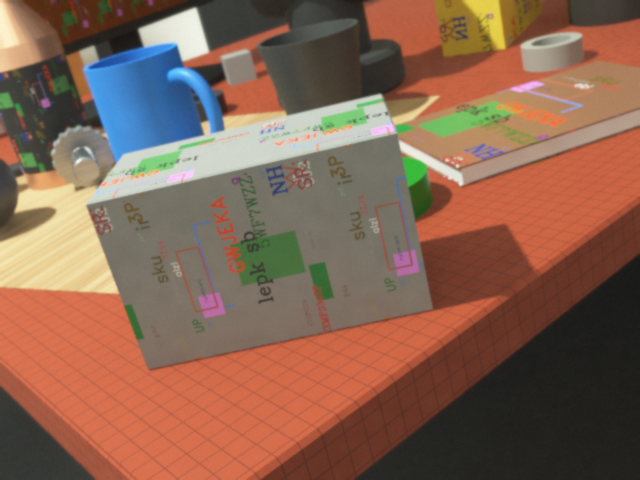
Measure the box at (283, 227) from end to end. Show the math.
Actual size ≈ 12.4 cm
Edge pixels: (109, 265), (410, 201)
Size in pixels = √((410 - 109)² + (265 - 201)²) = 308 px
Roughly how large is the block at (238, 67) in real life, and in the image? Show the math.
Actual size ≈ 3.5 cm
Edge pixels: (234, 52), (243, 82)
Size in pixels = √((243 - 234)² + (82 - 52)²) = 31 px
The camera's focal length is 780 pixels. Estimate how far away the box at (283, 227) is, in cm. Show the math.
Distance from the camera = focal length · actual size / size in pixels = 780 · 12.4 / 308 = 31.4 cm
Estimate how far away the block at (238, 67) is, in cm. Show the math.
Distance from the camera = focal length · actual size / size in pixels = 780 · 3.5 / 31 = 88.1 cm
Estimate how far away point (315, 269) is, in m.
0.32
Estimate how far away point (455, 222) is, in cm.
40.3
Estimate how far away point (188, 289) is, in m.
0.32
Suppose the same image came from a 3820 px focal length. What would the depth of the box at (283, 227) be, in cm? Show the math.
Distance from the camera = focal length · actual size / size in pixels = 3820 · 12.4 / 308 = 153.8 cm
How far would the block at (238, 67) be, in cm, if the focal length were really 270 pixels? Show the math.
Distance from the camera = focal length · actual size / size in pixels = 270 · 3.5 / 31 = 30.5 cm
